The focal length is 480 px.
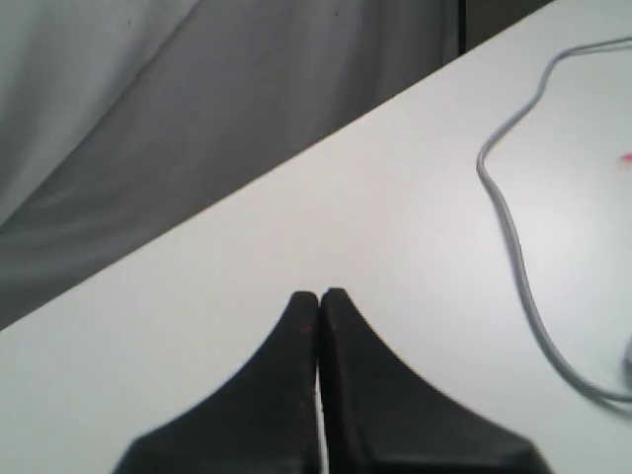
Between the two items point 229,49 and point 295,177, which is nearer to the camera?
point 295,177

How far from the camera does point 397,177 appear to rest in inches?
22.33

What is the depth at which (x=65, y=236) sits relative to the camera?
100.8cm

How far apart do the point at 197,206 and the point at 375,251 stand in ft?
2.60

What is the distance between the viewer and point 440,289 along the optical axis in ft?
1.45

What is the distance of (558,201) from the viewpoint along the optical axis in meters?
0.49

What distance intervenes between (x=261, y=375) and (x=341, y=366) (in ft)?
0.04

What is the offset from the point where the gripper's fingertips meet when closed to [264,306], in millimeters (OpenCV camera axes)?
(-50, 56, 345)

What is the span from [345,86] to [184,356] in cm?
110.6

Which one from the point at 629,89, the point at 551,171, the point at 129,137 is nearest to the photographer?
the point at 551,171

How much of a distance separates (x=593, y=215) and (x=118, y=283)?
0.49m

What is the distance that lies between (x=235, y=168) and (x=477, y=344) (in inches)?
36.64

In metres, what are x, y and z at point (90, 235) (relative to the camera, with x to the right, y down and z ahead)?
(-0.477, 0.044, 1.042)

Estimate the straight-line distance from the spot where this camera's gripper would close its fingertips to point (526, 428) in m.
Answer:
0.29

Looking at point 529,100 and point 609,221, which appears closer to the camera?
point 609,221

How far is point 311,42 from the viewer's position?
1.26 metres

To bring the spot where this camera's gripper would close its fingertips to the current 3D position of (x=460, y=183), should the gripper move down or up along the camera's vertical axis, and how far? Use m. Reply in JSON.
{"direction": "up", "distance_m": 0.067}

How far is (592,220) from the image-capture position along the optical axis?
0.46 meters

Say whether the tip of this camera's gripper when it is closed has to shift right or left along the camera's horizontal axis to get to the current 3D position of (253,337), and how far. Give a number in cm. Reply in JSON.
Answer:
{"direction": "left", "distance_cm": 5.7}

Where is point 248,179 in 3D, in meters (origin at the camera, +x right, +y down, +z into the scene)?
(-0.174, -0.094, 1.279)

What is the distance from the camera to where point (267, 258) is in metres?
0.51

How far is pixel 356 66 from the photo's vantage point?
141.1 cm

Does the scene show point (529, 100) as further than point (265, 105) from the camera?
No

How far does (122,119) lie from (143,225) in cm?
25.2

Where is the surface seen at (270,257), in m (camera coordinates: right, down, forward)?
(-0.047, 0.045, 0.512)

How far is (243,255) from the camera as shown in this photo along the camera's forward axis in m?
0.52

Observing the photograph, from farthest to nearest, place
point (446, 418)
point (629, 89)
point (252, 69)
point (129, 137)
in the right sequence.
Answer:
point (252, 69), point (129, 137), point (629, 89), point (446, 418)
